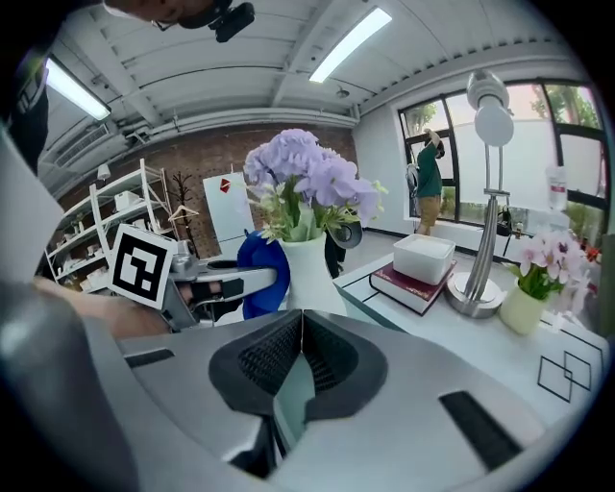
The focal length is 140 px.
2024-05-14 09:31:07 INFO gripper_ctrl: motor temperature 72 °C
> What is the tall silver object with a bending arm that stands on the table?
A desk lamp
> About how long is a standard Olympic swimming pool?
50 metres
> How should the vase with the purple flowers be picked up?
Grip its body gently and keep it upright
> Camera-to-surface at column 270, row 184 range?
11.4 centimeters
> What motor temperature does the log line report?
72 °C
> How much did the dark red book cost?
The photo doesn't show what the book cost, so I can't tell.
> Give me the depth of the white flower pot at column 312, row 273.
17.6 centimeters
